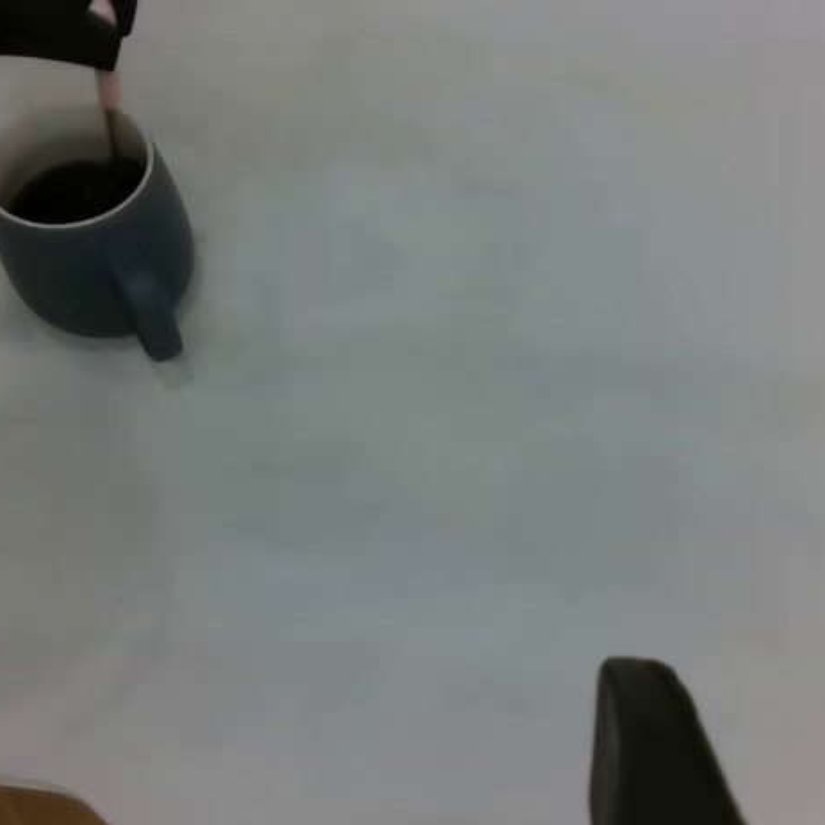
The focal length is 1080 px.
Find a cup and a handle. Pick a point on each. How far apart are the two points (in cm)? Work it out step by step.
Cup: at (107, 275), depth ≈ 52.3 cm
Handle: at (148, 303), depth ≈ 52.1 cm
Difference across the image ≈ 2.4 cm
Depth difference = 52.3 − 52.1 = 0.2 cm
Total distance = √(difference across the image² + depth difference²) = √(2.4² + 0.2²) = 2.4 cm
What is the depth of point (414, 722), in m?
0.47
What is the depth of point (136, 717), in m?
0.47
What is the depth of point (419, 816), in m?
0.45
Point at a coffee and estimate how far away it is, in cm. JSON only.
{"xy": [77, 191], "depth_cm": 55.5}
